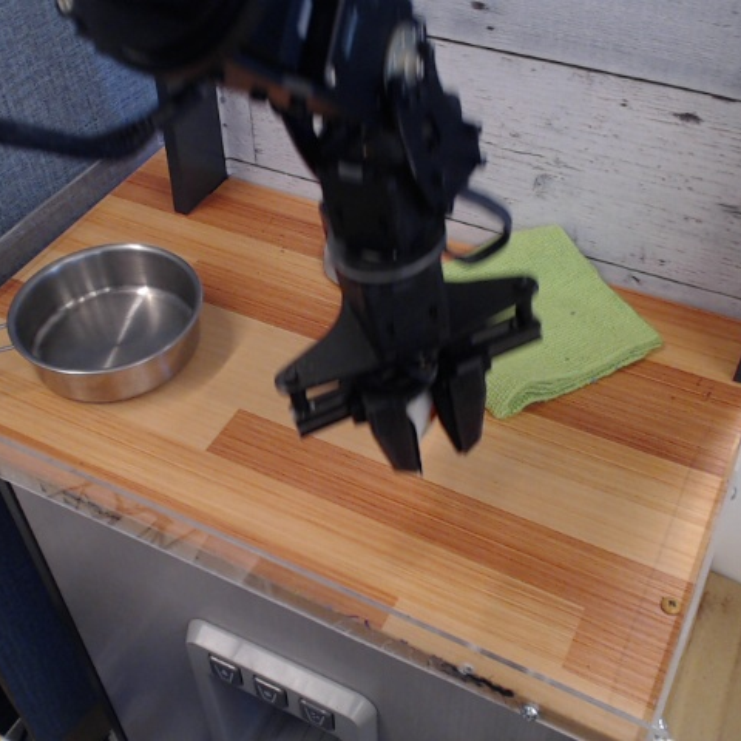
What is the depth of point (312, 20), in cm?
22.2
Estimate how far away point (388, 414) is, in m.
0.348
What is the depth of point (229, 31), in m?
0.191
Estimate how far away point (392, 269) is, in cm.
29.8
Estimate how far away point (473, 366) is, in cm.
34.7
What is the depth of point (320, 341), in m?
0.347
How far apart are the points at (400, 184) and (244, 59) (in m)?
0.083
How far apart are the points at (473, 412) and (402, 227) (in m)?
0.103
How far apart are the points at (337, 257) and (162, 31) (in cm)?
12.9
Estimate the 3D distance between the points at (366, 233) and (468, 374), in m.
0.078
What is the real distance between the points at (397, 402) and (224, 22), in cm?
18.3
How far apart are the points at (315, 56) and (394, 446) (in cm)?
17.3
